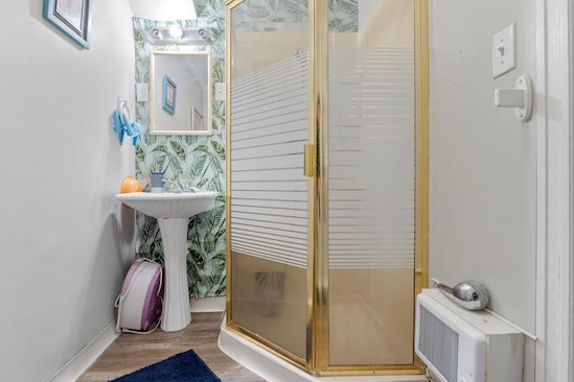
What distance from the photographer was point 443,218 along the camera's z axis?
3.38 ft

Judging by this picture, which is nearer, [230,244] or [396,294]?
[396,294]

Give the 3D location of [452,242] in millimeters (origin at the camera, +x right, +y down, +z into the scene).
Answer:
(592, 186, 980)

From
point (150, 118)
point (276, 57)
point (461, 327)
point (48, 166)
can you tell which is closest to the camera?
point (461, 327)

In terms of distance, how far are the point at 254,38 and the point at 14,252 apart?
54.3 inches

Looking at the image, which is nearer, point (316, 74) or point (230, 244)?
point (316, 74)

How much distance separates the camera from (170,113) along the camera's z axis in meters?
1.91

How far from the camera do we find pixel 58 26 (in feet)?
3.57

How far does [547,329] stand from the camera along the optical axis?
65cm

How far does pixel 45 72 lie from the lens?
1042 mm

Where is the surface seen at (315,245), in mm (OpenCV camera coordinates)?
(117, 231, 1126)

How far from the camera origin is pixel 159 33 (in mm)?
1847

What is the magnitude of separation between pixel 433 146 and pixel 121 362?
5.72 feet

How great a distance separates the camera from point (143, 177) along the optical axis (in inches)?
73.2

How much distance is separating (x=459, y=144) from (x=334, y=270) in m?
0.67

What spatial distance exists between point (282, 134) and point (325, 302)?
0.77m

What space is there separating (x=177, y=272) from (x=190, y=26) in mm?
1712

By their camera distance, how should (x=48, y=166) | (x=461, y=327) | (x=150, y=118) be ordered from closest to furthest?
(x=461, y=327)
(x=48, y=166)
(x=150, y=118)

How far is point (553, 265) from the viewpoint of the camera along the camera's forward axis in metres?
0.63

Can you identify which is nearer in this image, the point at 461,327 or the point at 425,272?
the point at 461,327

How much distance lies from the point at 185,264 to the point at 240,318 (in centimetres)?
51

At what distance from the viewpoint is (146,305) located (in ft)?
5.01

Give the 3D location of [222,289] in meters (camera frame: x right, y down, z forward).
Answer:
(-0.47, 0.71, 1.91)
